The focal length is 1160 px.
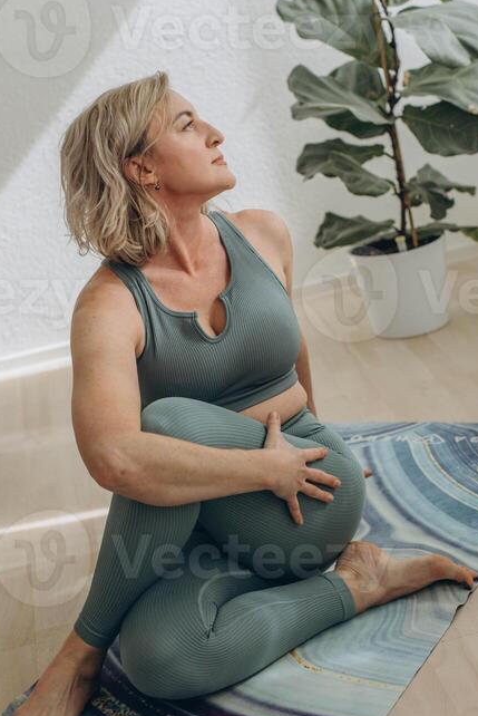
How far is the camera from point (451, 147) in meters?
2.85

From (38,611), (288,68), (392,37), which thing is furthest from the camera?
(288,68)

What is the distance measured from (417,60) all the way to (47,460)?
5.35ft

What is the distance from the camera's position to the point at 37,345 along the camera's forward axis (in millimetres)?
3618

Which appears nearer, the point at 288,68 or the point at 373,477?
the point at 373,477

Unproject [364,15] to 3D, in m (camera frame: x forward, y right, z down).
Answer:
(2.88, 0.32, -0.86)

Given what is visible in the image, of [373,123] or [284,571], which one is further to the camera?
[373,123]

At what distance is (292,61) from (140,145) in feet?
5.64

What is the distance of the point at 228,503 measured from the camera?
1.73 meters

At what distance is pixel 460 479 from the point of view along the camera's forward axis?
2202mm

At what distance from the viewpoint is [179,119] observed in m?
1.84

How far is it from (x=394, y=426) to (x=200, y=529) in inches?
32.6

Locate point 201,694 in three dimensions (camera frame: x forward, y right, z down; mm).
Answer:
(1683, -54, 482)

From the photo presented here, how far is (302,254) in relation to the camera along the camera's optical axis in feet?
11.8

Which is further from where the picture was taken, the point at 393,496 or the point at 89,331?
the point at 393,496

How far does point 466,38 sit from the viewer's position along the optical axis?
270 cm

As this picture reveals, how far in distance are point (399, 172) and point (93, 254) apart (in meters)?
1.04

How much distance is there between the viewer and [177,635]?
5.34 ft

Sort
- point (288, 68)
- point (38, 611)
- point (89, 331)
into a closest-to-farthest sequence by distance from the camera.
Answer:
point (89, 331), point (38, 611), point (288, 68)

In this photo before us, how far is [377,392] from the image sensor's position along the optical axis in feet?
9.04

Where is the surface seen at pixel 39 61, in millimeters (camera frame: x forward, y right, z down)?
(3366, -585, -868)

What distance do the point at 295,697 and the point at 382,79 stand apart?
1.90 metres

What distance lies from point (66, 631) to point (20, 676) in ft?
0.42
